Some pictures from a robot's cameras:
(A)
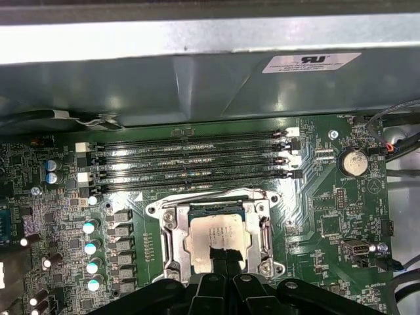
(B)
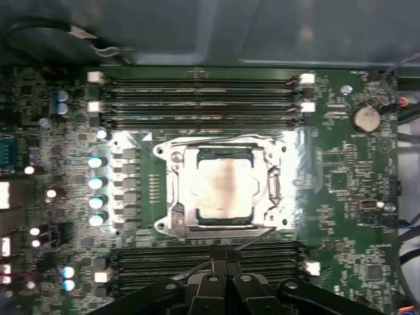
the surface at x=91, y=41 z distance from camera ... 0.16 m
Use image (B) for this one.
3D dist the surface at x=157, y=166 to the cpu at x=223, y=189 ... 0.05 m
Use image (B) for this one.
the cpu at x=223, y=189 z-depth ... 0.19 m
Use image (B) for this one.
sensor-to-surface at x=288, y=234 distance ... 0.20 m
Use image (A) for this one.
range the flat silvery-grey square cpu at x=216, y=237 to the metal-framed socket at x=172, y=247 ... 0.03 m
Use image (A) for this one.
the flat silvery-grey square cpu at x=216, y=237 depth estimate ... 0.19 m
